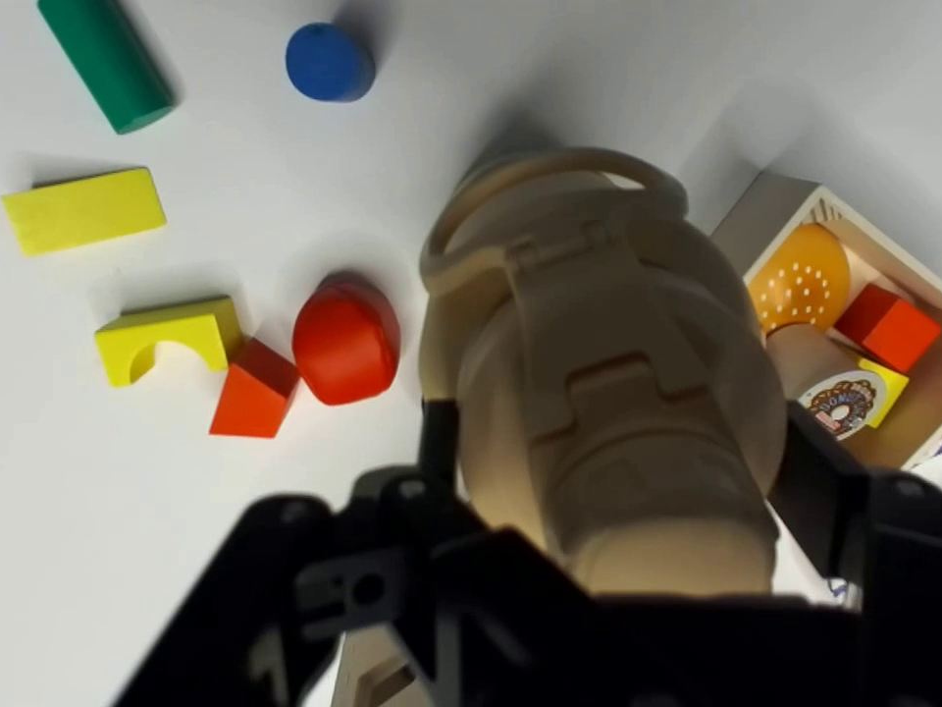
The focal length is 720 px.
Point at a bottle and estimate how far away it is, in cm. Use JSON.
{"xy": [615, 324], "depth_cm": 13.8}
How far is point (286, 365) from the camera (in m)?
0.402
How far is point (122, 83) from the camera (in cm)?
34.2
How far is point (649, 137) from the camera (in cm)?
36.9
